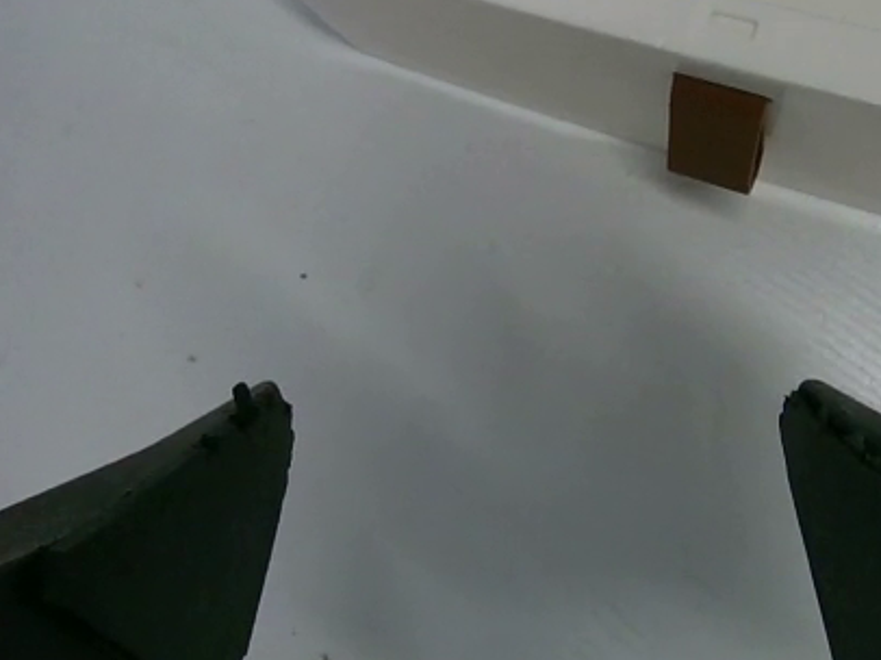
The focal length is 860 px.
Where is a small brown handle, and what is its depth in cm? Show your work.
Location: (719, 133)
Edges: (670, 122), (762, 146)
Size in pixels = sqrt((762 - 670)**2 + (146 - 122)**2) = 95 px
Real size ~ 2.0 cm
Depth = focal length * real size / size in pixels = 860 * 2.0 / 95 = 18.1 cm
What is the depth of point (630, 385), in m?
0.224
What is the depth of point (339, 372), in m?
0.242
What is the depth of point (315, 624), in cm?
23.3
